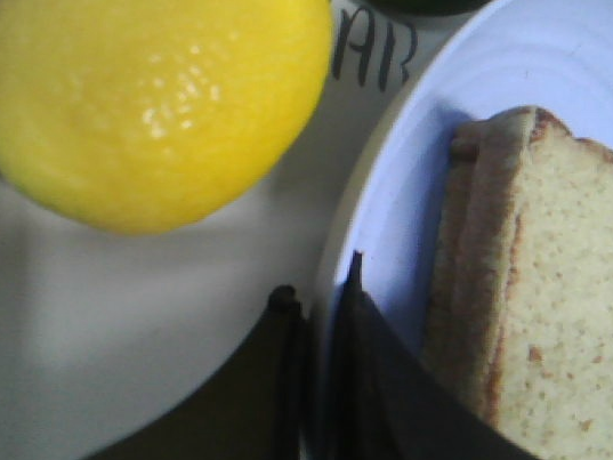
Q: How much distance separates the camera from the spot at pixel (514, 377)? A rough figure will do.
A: Roughly 14 centimeters from the viewpoint.
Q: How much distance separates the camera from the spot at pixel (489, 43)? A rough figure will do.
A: Roughly 16 centimeters from the viewpoint.
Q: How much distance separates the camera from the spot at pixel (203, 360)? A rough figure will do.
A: Roughly 15 centimeters from the viewpoint.
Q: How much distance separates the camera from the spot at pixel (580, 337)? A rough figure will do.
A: Roughly 15 centimeters from the viewpoint.
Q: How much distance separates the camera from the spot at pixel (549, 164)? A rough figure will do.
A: Roughly 14 centimeters from the viewpoint.
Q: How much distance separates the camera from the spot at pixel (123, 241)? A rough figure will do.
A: Roughly 14 centimeters from the viewpoint.
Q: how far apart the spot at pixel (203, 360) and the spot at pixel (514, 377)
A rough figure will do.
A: I'd say 8 centimeters.
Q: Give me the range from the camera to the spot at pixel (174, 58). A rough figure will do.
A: Approximately 10 centimeters.
